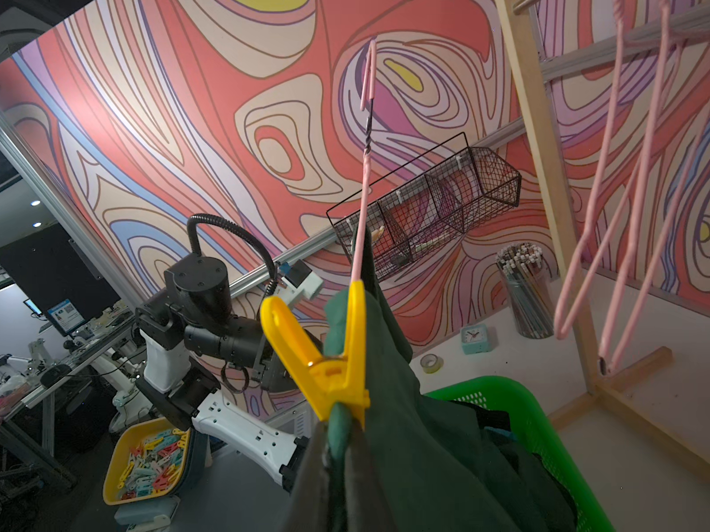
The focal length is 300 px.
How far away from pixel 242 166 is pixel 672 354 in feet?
2.820

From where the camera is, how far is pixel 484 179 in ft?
2.348

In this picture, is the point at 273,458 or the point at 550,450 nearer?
the point at 550,450

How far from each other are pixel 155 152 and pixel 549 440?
2.672 feet

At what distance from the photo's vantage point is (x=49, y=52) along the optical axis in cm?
52.0

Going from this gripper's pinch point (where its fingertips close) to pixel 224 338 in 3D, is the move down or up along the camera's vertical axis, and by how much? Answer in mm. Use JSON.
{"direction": "down", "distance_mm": 34}

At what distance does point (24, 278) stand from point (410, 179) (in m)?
0.890

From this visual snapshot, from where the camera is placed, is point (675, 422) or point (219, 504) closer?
point (675, 422)

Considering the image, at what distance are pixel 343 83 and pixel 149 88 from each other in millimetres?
381

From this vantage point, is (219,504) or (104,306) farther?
(104,306)

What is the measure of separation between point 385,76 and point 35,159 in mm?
723

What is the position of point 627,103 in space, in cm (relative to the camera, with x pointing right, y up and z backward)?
(48.7, 27.2, -55.7)

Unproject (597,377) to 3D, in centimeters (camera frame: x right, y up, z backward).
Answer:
(38.7, -16.7, -49.6)

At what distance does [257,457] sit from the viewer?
1.660 feet

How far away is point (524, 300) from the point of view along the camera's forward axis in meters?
0.644

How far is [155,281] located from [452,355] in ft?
2.380

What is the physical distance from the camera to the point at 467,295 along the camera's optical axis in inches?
33.20

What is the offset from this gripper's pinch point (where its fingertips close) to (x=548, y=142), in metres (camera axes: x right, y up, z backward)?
(0.221, 0.184, -0.257)

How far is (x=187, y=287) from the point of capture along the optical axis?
1.050ft

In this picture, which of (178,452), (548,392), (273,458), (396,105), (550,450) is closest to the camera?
(550,450)

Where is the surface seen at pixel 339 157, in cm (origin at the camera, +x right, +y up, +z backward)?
(-3.7, 22.8, -66.6)

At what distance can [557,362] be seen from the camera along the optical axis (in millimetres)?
607

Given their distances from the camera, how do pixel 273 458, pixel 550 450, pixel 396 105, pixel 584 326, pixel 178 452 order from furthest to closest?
pixel 178 452 > pixel 396 105 > pixel 273 458 > pixel 584 326 > pixel 550 450

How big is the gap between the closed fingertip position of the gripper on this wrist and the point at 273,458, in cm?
49.4

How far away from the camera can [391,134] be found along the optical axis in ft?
2.198

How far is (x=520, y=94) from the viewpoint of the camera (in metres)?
0.333

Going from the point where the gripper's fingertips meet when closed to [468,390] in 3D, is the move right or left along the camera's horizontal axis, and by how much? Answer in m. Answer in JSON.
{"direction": "right", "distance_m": 0.199}
